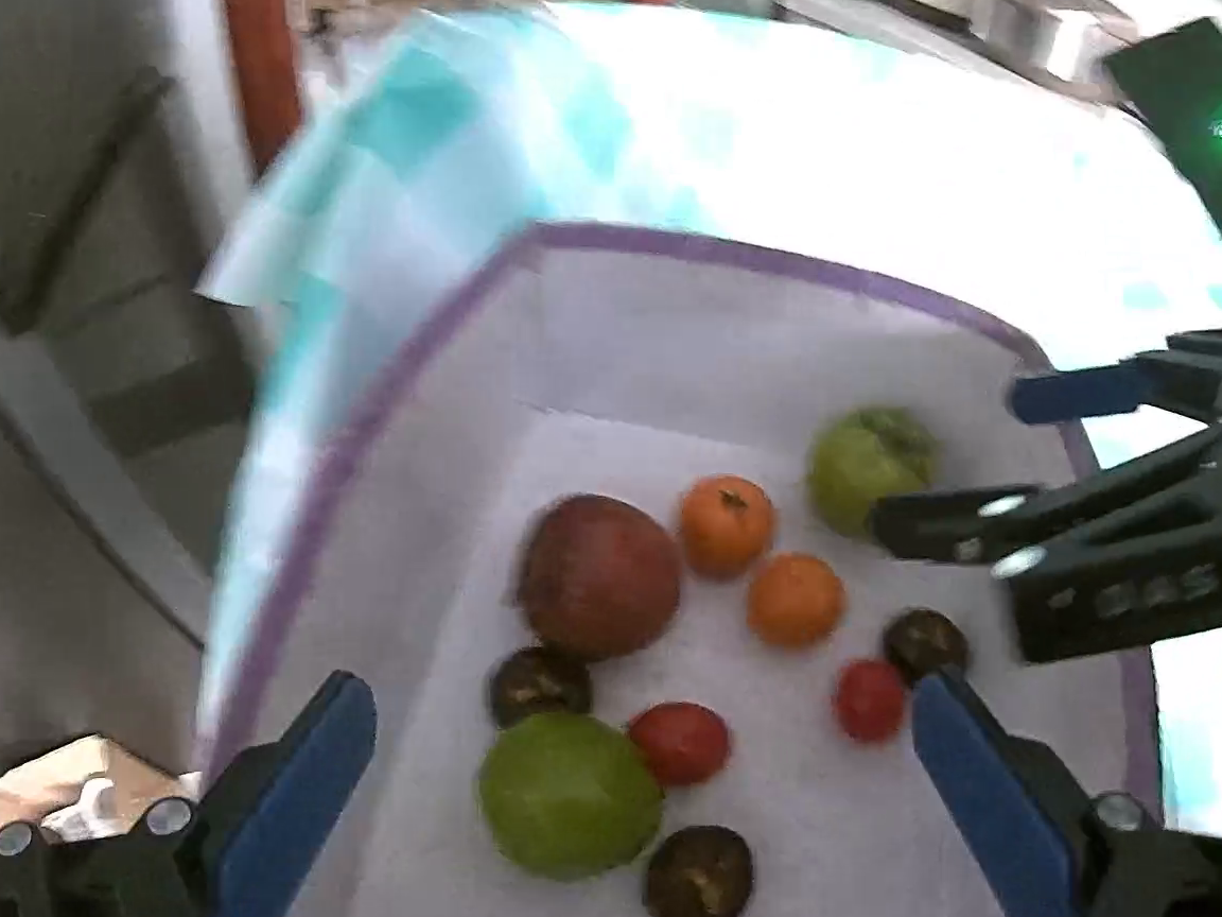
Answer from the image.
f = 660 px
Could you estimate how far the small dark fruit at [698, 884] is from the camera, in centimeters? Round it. 20 centimeters.
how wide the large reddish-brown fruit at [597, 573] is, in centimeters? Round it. 6 centimeters.
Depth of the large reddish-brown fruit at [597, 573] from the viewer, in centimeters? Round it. 24 centimeters.
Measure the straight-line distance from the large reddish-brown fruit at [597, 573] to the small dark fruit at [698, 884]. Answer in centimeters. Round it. 12 centimeters.
